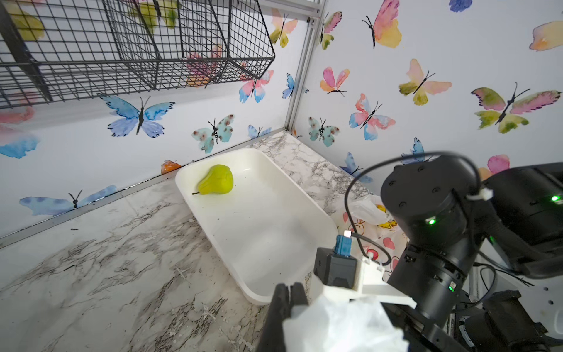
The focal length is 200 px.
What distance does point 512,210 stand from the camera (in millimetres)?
165

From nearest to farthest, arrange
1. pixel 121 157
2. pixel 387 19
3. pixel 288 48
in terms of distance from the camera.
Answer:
pixel 121 157 → pixel 387 19 → pixel 288 48

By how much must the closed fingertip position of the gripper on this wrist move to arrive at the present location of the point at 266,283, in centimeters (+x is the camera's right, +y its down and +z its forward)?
(-3.7, 14.8, 30.7)

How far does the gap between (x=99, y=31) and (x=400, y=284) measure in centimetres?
52.4

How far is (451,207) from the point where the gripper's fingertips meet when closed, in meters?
0.144

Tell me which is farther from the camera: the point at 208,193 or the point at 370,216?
the point at 208,193

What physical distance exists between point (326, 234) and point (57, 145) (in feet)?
1.815

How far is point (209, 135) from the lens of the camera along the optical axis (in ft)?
1.995

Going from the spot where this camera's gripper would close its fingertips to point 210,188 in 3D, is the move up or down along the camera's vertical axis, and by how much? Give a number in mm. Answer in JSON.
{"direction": "up", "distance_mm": 29}

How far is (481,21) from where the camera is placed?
1.537 feet

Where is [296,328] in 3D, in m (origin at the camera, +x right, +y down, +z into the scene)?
(0.004, 0.047, 0.067)

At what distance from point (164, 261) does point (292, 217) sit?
0.301m

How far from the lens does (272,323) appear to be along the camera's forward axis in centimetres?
6.8

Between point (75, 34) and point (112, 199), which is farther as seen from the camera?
point (112, 199)

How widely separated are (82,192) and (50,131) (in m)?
0.139

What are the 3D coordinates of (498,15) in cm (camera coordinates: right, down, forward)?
(48.9, -35.2, 44.9)

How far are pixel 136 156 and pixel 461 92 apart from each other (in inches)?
33.66

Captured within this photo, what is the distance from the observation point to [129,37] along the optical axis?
33.7cm

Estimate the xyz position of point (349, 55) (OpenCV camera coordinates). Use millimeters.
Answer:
(221, -392, 667)

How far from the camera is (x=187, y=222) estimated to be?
17.77 inches

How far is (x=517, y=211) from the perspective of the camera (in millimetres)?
162

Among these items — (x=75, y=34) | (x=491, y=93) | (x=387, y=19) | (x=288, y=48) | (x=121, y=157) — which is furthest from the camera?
(x=288, y=48)

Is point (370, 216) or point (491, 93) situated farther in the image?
point (491, 93)

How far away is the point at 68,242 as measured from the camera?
1.199 feet

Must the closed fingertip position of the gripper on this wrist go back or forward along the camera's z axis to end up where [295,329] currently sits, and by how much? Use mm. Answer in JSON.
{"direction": "back", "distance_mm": 29}

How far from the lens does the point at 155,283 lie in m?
0.355

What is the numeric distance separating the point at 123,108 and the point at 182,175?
0.167m
